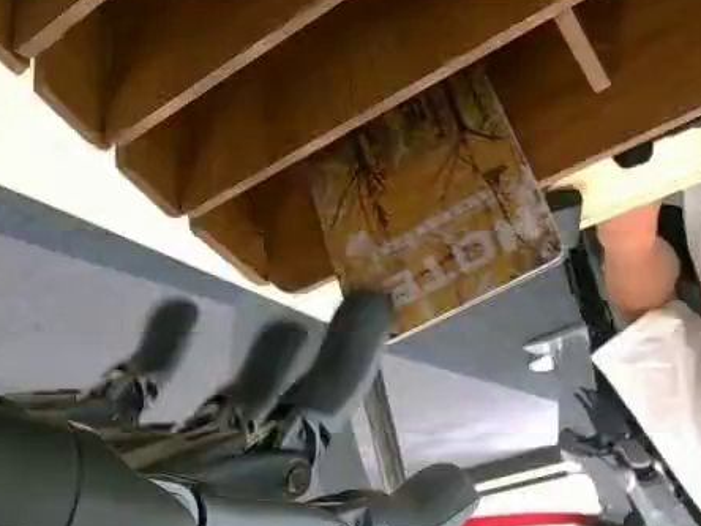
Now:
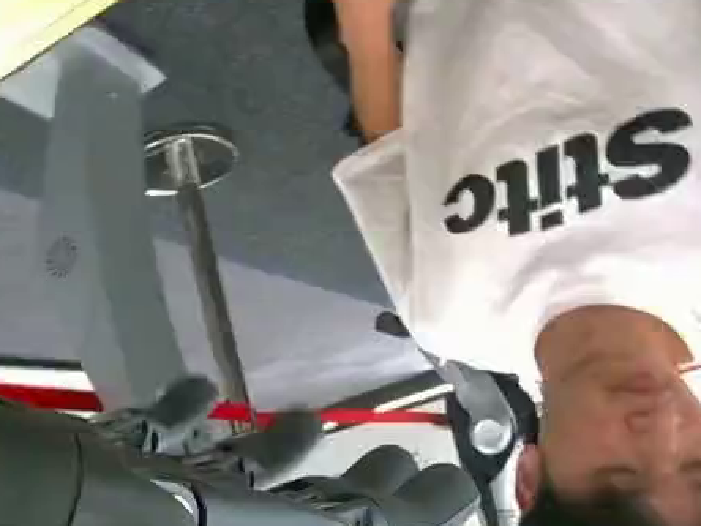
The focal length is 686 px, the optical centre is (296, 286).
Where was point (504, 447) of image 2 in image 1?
out of view
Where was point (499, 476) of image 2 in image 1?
out of view
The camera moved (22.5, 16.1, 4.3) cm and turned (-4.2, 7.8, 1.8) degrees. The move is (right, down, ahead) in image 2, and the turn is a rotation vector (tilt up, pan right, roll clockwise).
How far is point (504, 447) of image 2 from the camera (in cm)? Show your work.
In image 1: out of view, so can't triangulate
Depth ~ 167.4 cm
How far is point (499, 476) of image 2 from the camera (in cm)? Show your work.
In image 1: out of view, so can't triangulate
Depth ~ 166.8 cm
